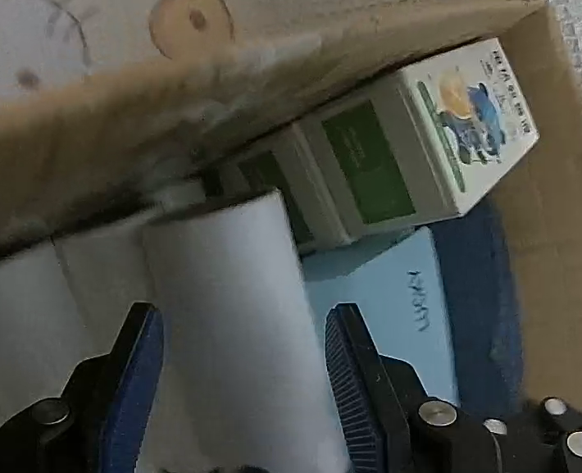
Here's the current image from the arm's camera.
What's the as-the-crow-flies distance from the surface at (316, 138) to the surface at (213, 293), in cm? 6.4
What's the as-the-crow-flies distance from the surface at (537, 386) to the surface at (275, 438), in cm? 17.1
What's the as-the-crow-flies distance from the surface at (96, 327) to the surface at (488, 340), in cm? 16.4
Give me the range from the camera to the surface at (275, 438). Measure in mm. 149
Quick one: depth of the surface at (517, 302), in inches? 9.3
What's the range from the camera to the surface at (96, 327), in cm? 14.5
